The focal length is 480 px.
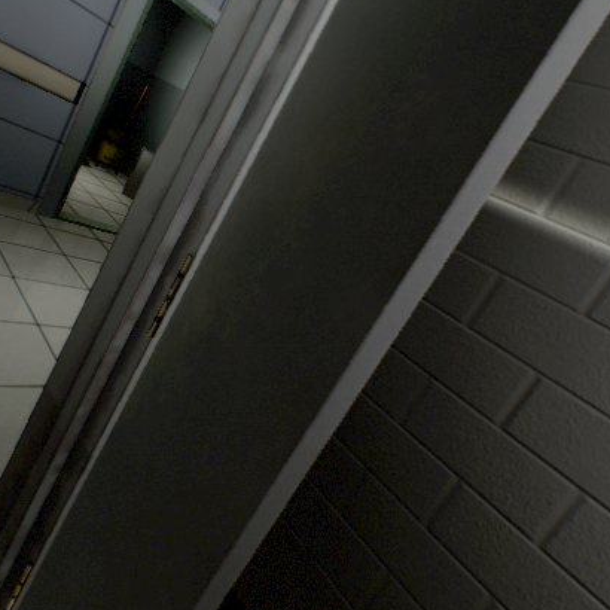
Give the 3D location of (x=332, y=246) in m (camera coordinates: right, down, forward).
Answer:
(0.03, -0.08, 0.61)

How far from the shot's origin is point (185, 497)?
70 centimetres

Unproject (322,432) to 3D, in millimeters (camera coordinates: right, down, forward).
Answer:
(16, 151, 595)

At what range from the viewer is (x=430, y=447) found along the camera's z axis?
137 centimetres

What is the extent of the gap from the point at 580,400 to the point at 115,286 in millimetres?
1068

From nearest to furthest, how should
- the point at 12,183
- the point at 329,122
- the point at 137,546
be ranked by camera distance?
the point at 329,122 < the point at 137,546 < the point at 12,183

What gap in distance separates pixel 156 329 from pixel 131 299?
76 mm

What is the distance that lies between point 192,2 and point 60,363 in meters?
3.71

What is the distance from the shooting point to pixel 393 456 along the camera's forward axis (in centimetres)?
142

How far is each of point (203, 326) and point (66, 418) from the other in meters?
0.39

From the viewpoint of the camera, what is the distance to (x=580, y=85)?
1261mm

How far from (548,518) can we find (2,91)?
385 cm

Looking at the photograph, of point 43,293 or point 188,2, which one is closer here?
point 43,293

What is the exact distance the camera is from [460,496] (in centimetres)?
131

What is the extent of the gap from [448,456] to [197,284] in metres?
0.88

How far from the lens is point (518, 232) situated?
51.4 inches

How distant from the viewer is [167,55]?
7.14 m

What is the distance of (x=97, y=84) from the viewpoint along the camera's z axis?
346 cm

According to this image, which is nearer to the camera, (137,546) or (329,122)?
(329,122)

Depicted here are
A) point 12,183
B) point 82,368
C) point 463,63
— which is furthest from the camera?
point 12,183

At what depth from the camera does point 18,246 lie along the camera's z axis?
300 cm

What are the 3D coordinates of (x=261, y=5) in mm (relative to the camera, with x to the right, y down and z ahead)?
(-73, -491, 740)
